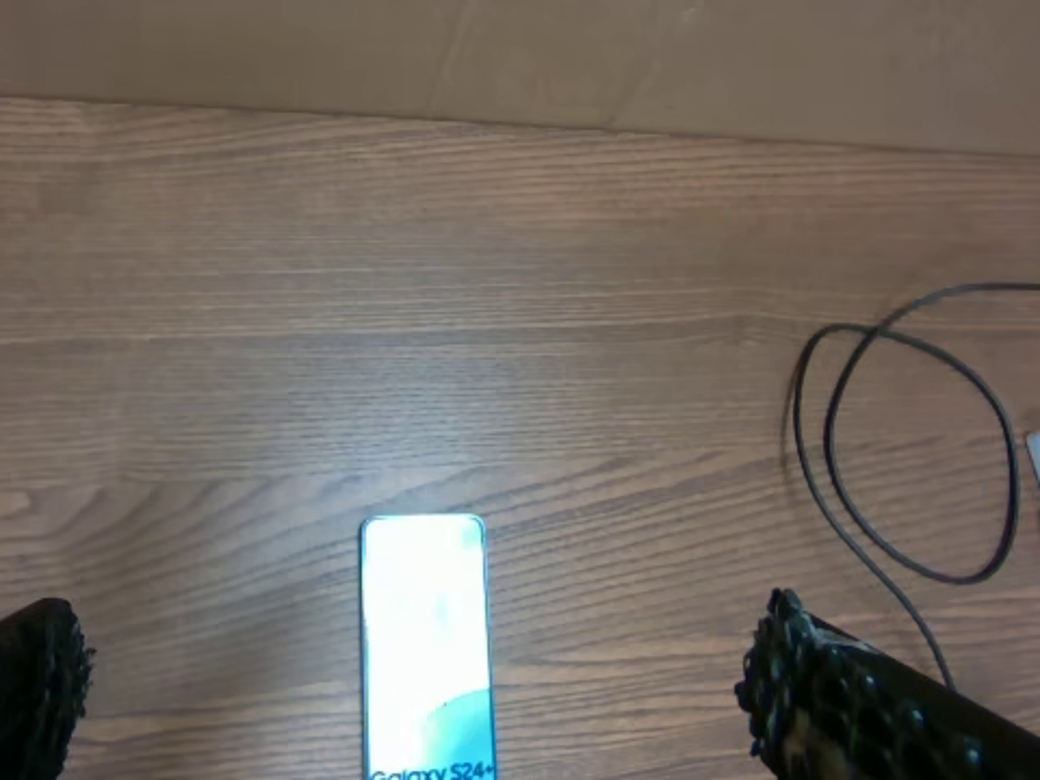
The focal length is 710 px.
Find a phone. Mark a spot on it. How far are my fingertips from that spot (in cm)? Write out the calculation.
Where the fingertips would meet: pixel (421, 640), depth ≈ 9.5 cm
Phone: pixel (423, 573), depth ≈ 42.1 cm
Ahead = object depth − fingertip depth = 42.1 − 9.5 = 32.6 cm
Right of the fingertips ≈ -0.2 cm
Down from the fingertips ≈ 7.5 cm
Straight-line distance = √(ahead² + right² + down²) = √(32.6² + (-0.2)² + 7.5²) = 33.5 cm
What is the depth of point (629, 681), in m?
0.441
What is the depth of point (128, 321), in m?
0.429
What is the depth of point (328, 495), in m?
0.429
